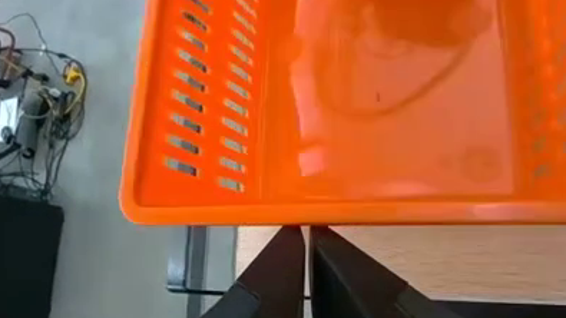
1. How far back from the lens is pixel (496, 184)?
About 14.0 cm.
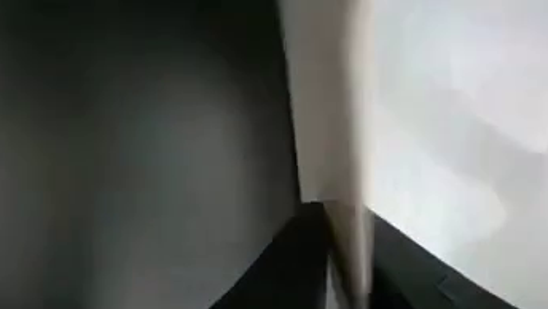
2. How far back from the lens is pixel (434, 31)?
About 14.5 cm.
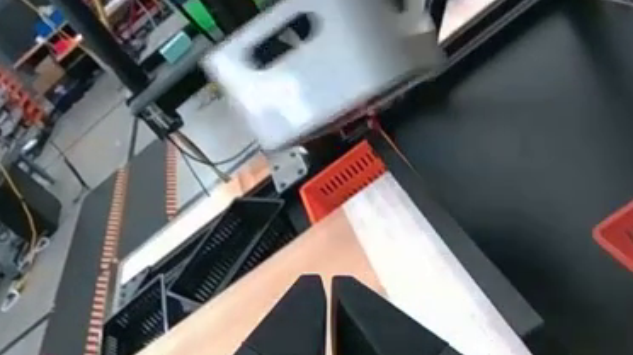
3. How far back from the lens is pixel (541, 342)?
About 20.9 cm.
